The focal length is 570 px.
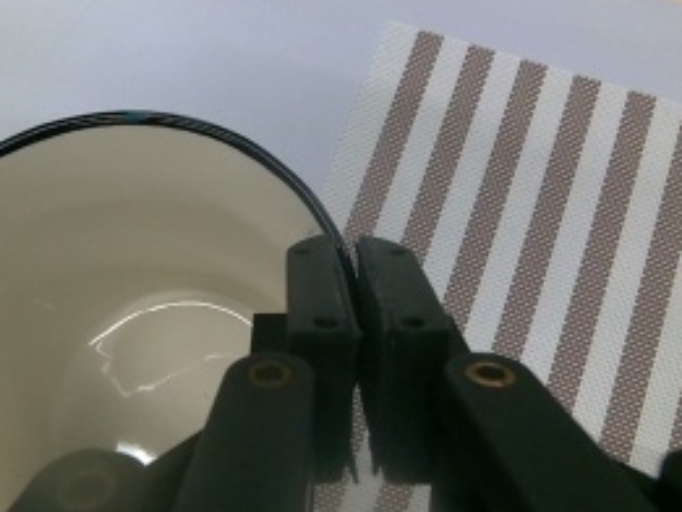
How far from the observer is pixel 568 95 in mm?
244

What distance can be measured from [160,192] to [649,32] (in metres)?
0.228

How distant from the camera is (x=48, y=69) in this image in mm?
249

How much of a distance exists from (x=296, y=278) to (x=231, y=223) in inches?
1.88

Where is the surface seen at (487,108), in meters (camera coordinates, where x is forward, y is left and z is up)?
(0.243, -0.061, 0.062)

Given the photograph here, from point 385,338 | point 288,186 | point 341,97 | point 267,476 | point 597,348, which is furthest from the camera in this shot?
point 341,97

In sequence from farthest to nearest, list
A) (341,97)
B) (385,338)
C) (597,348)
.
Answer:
(341,97)
(597,348)
(385,338)

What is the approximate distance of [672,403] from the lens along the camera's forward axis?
216 millimetres

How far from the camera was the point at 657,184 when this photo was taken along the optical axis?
0.770 feet

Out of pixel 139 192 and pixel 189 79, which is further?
pixel 189 79

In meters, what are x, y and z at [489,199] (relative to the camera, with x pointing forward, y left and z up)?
(0.234, -0.059, 0.023)

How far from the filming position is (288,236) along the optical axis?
12.2 centimetres

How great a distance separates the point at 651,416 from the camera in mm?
215

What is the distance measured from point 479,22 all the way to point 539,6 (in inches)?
1.06

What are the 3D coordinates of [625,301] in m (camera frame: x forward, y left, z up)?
(0.224, -0.107, -0.017)

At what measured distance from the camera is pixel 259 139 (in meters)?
0.241

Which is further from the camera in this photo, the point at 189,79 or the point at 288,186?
the point at 189,79

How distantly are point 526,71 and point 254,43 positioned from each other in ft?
0.388

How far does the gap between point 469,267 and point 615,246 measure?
0.186ft

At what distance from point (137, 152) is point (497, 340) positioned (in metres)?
0.159

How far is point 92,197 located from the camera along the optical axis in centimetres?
11.6

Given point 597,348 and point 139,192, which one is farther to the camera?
point 597,348

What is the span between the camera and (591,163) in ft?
0.777
